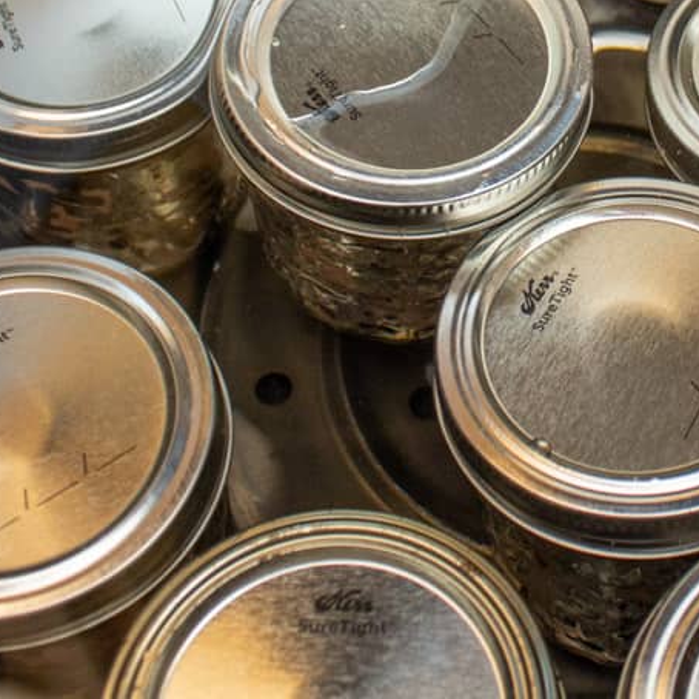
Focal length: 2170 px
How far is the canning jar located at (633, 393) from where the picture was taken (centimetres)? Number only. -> 36.0
